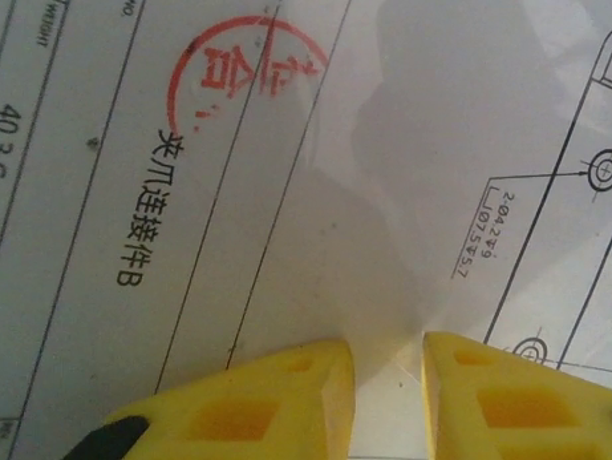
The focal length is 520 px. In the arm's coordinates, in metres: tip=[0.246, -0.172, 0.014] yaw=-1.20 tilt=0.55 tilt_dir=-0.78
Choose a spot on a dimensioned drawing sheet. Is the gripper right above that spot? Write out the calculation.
Dimensioned drawing sheet: pixel (282, 97)
Going straight down, the gripper lands at: (381, 358)
Error right in the picture: about -0.018 m
Error up in the picture: about 0.048 m
Picture right, in the arm's axes = (cos(yaw), sin(yaw)) = (cos(-1.20), sin(-1.20)) = (0.362, -0.932)
Picture up, in the arm's axes = (-sin(yaw), cos(yaw)) = (0.932, 0.362)
Move = error right * picture right + error up * picture up = -0.018 * (0.362, -0.932) + 0.048 * (0.932, 0.362) = (0.038, 0.034) m
Goal = tip + move = (0.246, -0.172) + (0.038, 0.034) = (0.284, -0.138) m
Length of the move = sqrt(0.038^2 + 0.034^2) = 0.051 m
Lined up (within 0.02 m)? 0.051 >= 0.02, so no
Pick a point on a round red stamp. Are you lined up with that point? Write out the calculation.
Round red stamp: pixel (255, 55)
Going straight down, the gripper lands at: (381, 358)
Error right in the picture: about -0.021 m
Error up in the picture: about 0.053 m
Picture right, in the arm's axes = (cos(yaw), sin(yaw)) = (cos(-1.20), sin(-1.20)) = (0.362, -0.932)
Picture up, in the arm's axes = (-sin(yaw), cos(yaw)) = (0.932, 0.362)
Move = error right * picture right + error up * picture up = -0.021 * (0.362, -0.932) + 0.053 * (0.932, 0.362) = (0.042, 0.039) m
Goal = tip + move = (0.246, -0.172) + (0.042, 0.039) = (0.288, -0.133) m
Length of the move = sqrt(0.042^2 + 0.039^2) = 0.057 m
Lined up (within 0.02 m)? 0.057 >= 0.02, so no
